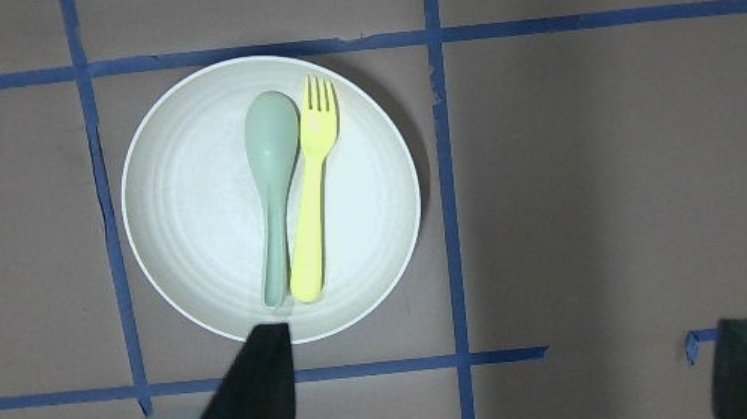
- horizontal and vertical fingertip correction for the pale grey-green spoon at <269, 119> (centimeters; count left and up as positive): [14, 1]
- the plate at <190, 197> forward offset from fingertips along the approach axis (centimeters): 33
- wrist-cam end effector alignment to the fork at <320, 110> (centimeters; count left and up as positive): [11, 1]
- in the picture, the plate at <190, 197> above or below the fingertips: above
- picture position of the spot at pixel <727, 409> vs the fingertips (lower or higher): lower
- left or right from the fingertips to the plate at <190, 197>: left
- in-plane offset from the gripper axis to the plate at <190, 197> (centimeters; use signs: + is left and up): [20, -5]
